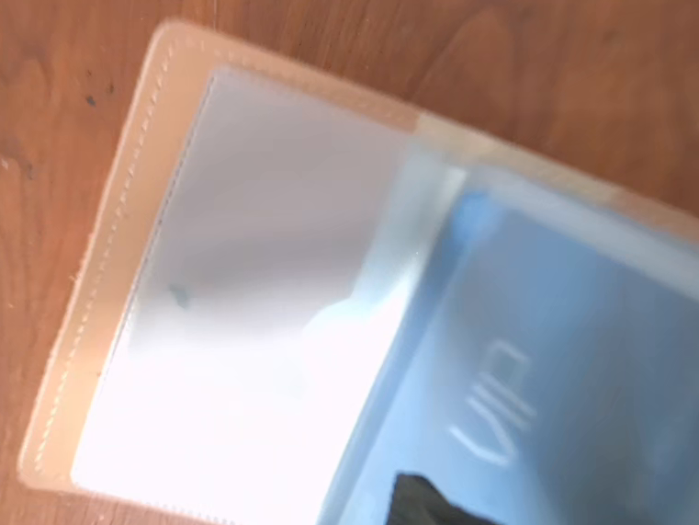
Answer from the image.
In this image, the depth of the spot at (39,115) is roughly 0.183 metres.
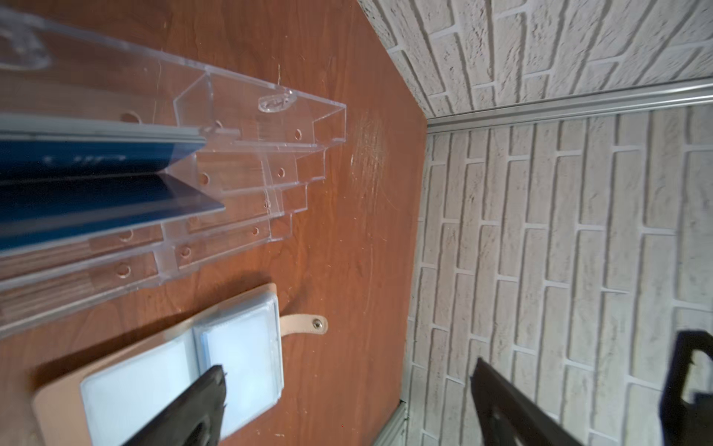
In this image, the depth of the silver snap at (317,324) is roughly 0.279 metres.
